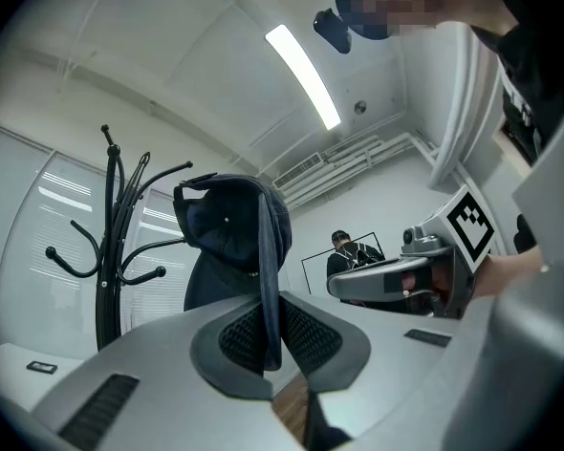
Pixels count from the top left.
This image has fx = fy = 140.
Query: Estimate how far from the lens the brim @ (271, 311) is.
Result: 0.3 ft
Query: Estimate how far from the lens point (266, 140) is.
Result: 6.7 ft
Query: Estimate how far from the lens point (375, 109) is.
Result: 5.5 ft
